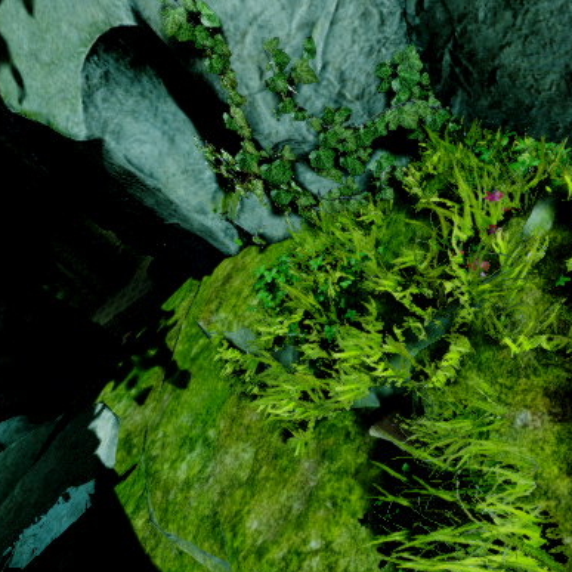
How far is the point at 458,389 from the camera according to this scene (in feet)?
9.38

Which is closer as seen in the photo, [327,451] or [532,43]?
[532,43]

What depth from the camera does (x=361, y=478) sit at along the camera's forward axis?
10.4 ft

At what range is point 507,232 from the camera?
2923 mm

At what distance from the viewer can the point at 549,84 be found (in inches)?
118

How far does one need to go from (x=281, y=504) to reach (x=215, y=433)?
154cm

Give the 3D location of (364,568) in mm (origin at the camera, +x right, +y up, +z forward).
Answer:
(409, -1569, 2730)

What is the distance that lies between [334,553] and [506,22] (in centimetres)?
319

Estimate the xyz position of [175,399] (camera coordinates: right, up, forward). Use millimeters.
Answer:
(-1361, -1369, 5542)

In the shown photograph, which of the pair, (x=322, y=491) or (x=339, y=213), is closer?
(x=322, y=491)

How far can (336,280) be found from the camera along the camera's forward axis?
3425mm

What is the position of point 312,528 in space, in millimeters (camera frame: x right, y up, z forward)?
(142, -1531, 3049)

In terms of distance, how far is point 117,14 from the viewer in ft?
11.1

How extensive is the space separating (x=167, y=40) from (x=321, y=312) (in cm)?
225

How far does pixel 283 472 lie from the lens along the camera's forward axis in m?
3.53

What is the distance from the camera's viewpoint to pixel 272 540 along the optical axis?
3119 mm

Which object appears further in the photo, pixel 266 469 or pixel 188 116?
pixel 188 116

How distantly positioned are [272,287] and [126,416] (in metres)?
3.88

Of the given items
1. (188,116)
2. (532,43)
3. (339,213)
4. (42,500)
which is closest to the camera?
(532,43)

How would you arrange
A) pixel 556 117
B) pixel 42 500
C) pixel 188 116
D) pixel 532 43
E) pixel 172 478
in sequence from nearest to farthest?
pixel 532 43
pixel 556 117
pixel 188 116
pixel 172 478
pixel 42 500

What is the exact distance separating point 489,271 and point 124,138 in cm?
325

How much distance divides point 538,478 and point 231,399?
9.17ft

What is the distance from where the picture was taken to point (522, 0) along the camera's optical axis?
274cm
